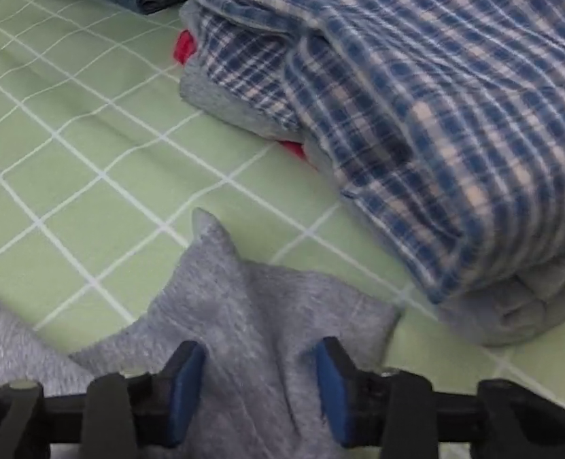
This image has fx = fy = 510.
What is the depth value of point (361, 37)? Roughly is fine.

Around 14 cm.

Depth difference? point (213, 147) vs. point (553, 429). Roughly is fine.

Around 17 cm.

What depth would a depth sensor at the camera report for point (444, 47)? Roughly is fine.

Around 16 cm.

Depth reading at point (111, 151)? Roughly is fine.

Around 24 cm.

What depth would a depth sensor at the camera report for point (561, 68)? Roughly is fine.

Around 14 cm.

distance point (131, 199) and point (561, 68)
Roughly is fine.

Around 18 cm.

